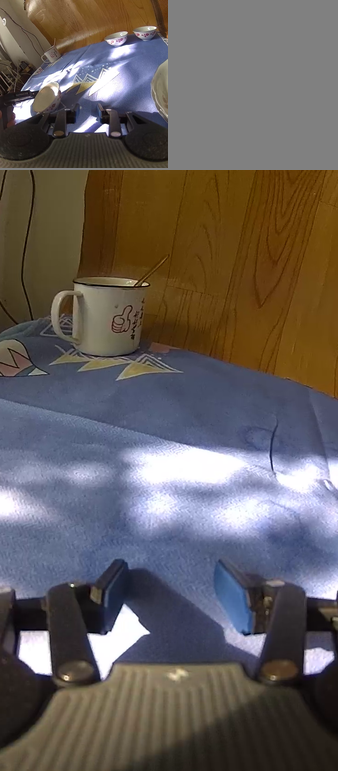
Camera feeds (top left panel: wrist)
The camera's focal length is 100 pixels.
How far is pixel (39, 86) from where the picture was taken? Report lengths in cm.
around 39.1 cm
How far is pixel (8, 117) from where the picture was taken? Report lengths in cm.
around 18.3 cm
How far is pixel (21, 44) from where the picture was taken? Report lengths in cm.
around 60.6 cm
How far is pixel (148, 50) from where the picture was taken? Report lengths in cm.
around 20.5 cm
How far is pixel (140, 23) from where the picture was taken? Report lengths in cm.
around 32.5 cm
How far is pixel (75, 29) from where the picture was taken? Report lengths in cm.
around 50.9 cm
